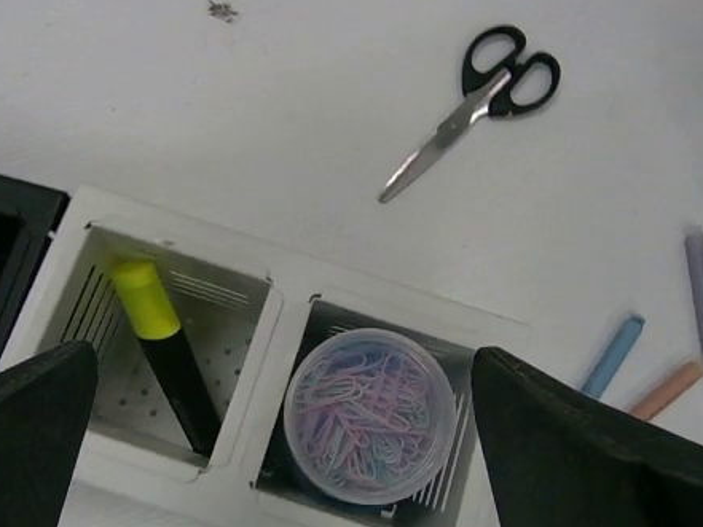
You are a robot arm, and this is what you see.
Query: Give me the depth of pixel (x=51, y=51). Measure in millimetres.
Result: 393
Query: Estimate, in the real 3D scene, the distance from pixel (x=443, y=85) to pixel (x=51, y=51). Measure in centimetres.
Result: 25.8
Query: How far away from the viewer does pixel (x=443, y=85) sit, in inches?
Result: 16.7
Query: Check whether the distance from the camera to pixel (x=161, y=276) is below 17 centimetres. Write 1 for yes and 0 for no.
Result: 0
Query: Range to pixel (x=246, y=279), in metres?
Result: 0.241
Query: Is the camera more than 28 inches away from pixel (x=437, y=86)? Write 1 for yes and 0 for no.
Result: 0
